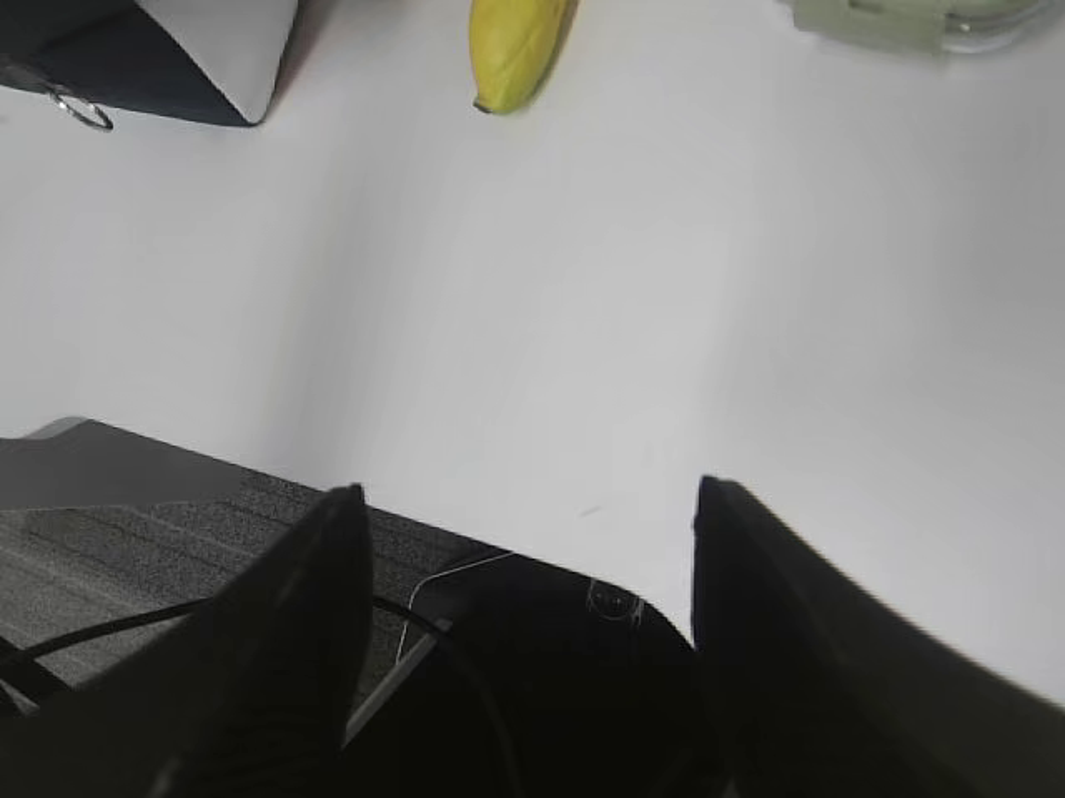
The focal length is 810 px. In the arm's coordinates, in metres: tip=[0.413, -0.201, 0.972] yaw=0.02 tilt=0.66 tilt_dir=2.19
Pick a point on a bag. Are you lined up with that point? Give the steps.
Bag: at (187, 59)
Where the gripper would land if lowered vertically: (727, 488)
Offset right in the image ≈ -0.220 m
Offset up in the image ≈ 0.184 m
Image right, in the arm's axes = (cos(yaw), sin(yaw)) = (cos(0.02), sin(0.02)) = (1.000, 0.020)
Image up, in the arm's axes = (-sin(yaw), cos(yaw)) = (-0.020, 1.000)
Move = offset right × image right + offset up × image up = -0.220 × (1.000, 0.020) + 0.184 × (-0.020, 1.000) = (-0.224, 0.180) m
New position = tip + move = (0.413, -0.201) + (-0.224, 0.180) = (0.189, -0.021) m
Distance to move = √((-0.224)² + 0.180²) = 0.287 m
Lined up (within 0.02 m)? 0.287 ≥ 0.02, so no
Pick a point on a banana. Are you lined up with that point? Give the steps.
Banana: at (516, 34)
Where the gripper would land if lowered vertically: (727, 488)
Offset right in the image ≈ -0.074 m
Offset up in the image ≈ 0.179 m
Image right, in the arm's axes = (cos(yaw), sin(yaw)) = (cos(0.02), sin(0.02)) = (1.000, 0.020)
Image up, in the arm's axes = (-sin(yaw), cos(yaw)) = (-0.020, 1.000)
Move = offset right × image right + offset up × image up = -0.074 × (1.000, 0.020) + 0.179 × (-0.020, 1.000) = (-0.078, 0.178) m
New position = tip + move = (0.413, -0.201) + (-0.078, 0.178) = (0.335, -0.023) m
Distance to move = √((-0.078)² + 0.178²) = 0.194 m
Lined up (within 0.02 m)? 0.194 ≥ 0.02, so no
